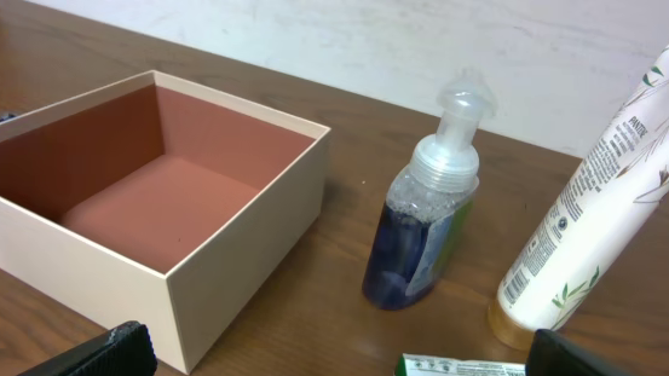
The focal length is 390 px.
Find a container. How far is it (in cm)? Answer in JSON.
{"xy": [137, 194], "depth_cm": 36.5}
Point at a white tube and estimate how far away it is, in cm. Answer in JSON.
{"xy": [667, 120], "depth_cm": 19.2}
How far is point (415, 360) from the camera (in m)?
0.241
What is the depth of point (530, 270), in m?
0.256
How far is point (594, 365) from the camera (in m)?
0.072
